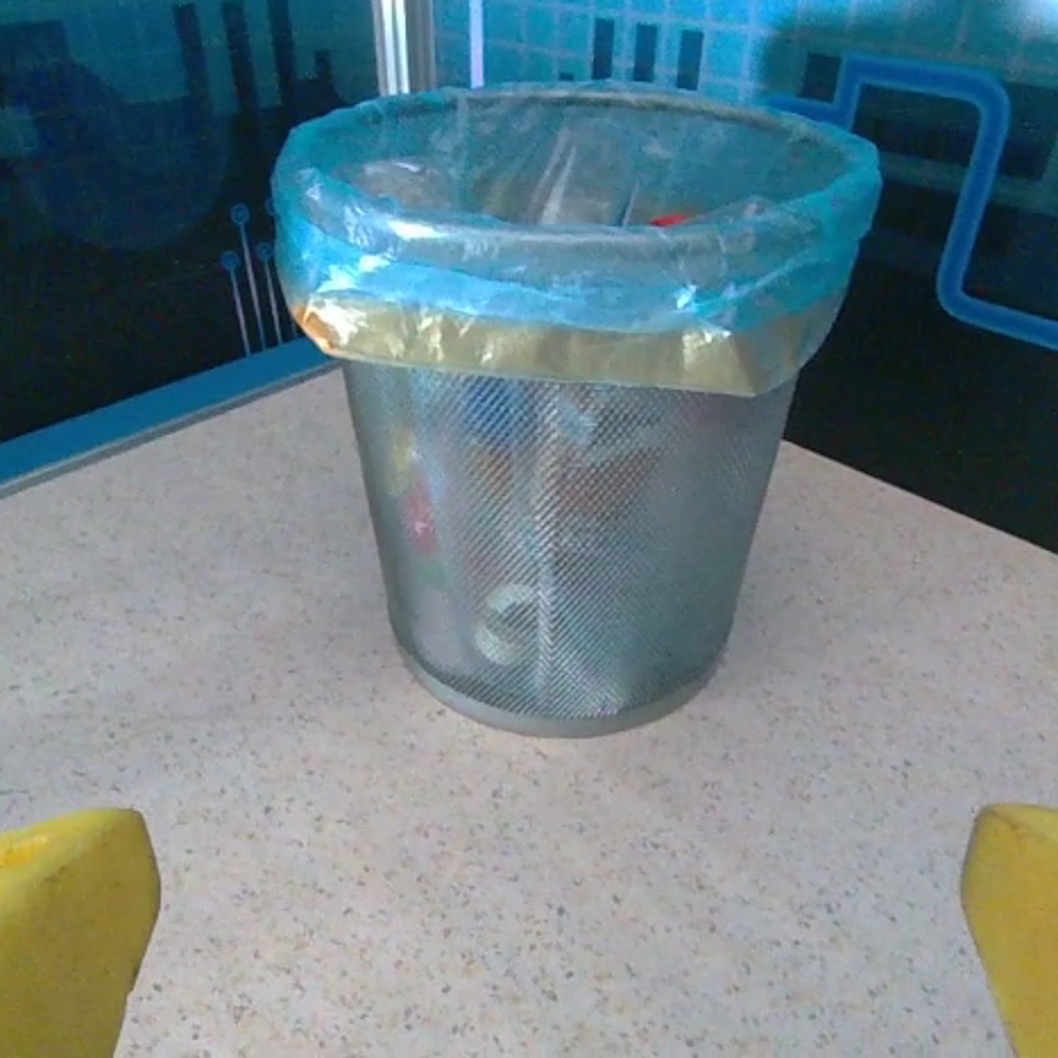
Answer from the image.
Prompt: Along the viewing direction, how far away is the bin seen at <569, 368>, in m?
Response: 0.325 m.

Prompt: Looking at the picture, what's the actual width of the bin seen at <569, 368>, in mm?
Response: 231 mm.

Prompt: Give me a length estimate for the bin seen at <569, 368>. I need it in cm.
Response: 34.9 cm.

